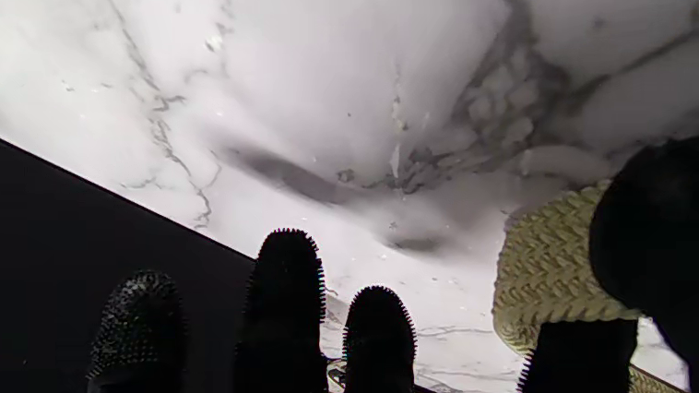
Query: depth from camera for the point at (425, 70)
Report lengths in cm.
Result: 10 cm
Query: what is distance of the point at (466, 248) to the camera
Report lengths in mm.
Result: 165 mm
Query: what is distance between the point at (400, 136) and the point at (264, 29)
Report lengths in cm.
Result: 4 cm
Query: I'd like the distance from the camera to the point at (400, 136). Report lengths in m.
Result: 0.12 m
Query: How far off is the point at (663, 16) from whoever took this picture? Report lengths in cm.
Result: 8 cm
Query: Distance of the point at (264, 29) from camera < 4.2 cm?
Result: no
